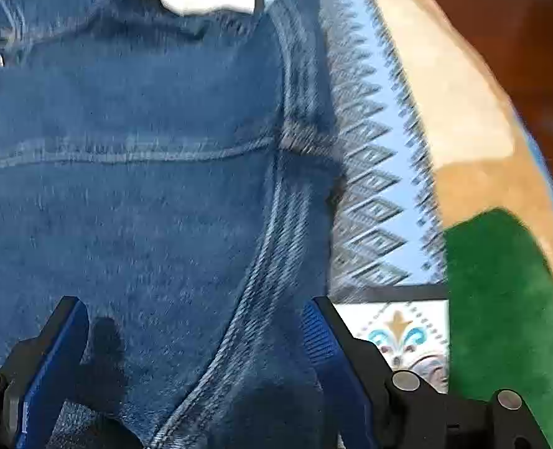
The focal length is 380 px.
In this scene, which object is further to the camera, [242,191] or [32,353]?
[242,191]

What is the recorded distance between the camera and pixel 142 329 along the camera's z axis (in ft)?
0.433

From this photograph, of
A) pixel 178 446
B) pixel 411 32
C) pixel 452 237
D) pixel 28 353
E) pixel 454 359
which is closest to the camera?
pixel 28 353

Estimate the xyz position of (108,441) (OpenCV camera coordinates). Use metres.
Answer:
(-0.053, 0.076, 0.107)

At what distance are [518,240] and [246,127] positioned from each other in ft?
0.479

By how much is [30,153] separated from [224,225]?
11.8 cm

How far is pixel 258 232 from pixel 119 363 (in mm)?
71

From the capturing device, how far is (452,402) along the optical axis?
3.08 inches

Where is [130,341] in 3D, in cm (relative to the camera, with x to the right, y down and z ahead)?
(-5.2, 4.4, 12.9)

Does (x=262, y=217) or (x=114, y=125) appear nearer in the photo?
(x=262, y=217)

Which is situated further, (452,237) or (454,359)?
(452,237)

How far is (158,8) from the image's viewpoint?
23.4 cm

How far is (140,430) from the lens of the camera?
0.108 m

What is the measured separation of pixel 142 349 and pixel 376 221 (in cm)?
10.9

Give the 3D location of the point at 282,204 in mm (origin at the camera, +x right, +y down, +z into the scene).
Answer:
(2, -8, 150)

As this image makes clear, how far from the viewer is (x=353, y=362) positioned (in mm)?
87

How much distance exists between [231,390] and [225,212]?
0.068m

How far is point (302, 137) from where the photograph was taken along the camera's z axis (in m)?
0.155

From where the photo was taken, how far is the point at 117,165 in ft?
0.539

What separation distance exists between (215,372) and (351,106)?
14.6cm

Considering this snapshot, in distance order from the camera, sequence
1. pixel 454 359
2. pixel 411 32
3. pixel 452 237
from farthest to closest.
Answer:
pixel 411 32 → pixel 452 237 → pixel 454 359

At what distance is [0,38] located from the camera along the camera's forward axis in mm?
207

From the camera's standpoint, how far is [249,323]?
0.135 meters
